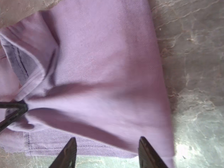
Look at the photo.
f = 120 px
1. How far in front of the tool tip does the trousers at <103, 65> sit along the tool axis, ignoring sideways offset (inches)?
3.0 in
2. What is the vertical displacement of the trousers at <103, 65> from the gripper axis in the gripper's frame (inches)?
up: 1.3 in
